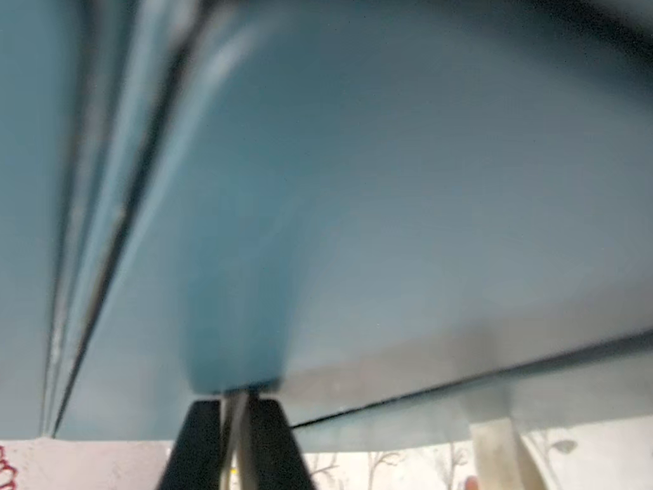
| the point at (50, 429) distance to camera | 4.6 inches |
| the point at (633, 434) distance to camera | 5.9 inches |
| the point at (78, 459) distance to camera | 23.2 inches |
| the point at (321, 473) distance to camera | 10.8 inches |
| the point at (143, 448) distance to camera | 25.2 inches |
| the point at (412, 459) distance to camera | 8.6 inches |
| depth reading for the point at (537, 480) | 5.1 inches |
